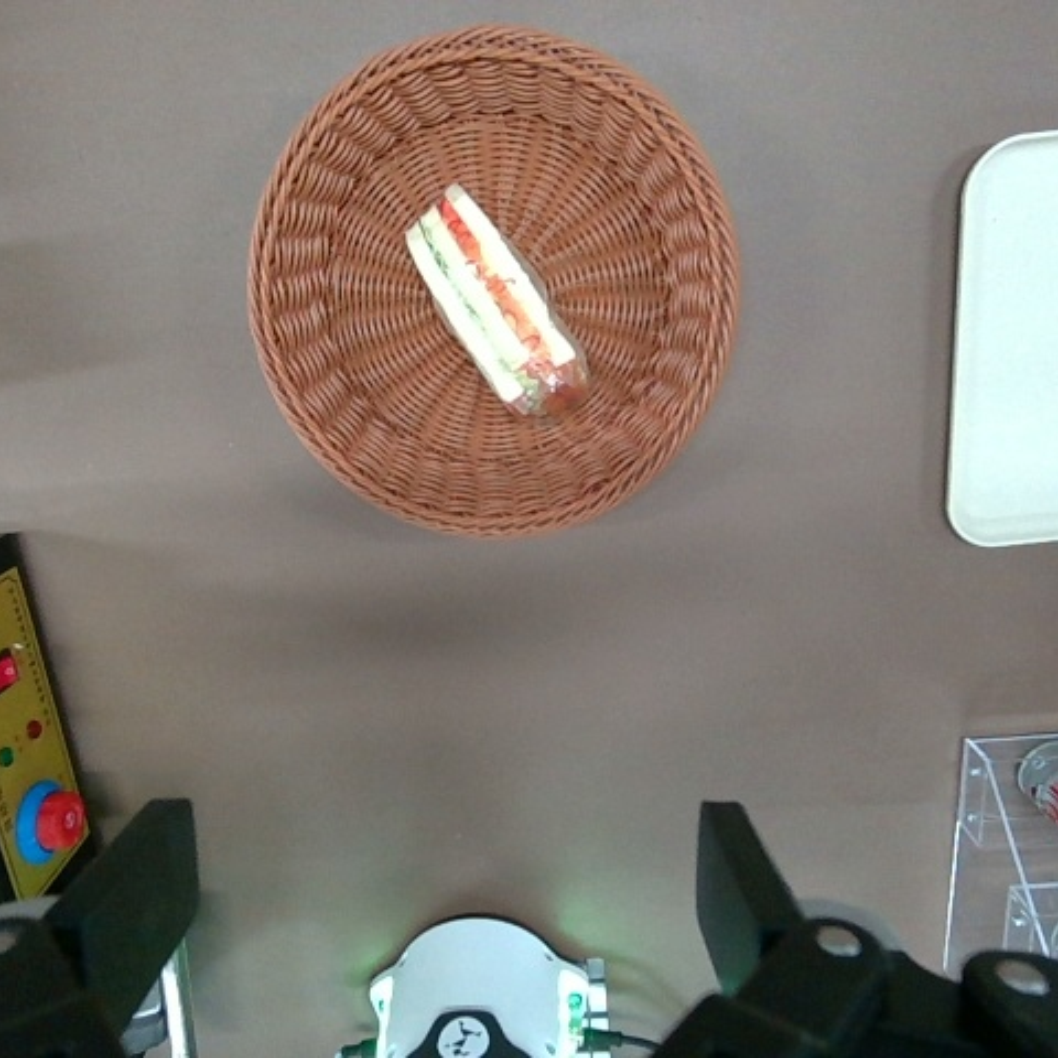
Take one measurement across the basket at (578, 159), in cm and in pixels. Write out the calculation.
Actual size ~ 28.8 cm
Edge pixels: (250, 282), (737, 282)
Size in pixels = 737 - 250 = 487 px
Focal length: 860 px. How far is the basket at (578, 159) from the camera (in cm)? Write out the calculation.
Distance from the camera = focal length * actual size / size in pixels = 860 * 28.8 / 487 = 50.9 cm
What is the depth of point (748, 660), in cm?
63.8
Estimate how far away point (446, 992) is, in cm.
64.9
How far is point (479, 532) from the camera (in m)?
0.553
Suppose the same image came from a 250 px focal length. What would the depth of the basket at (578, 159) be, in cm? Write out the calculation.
Distance from the camera = focal length * actual size / size in pixels = 250 * 28.8 / 487 = 14.8 cm
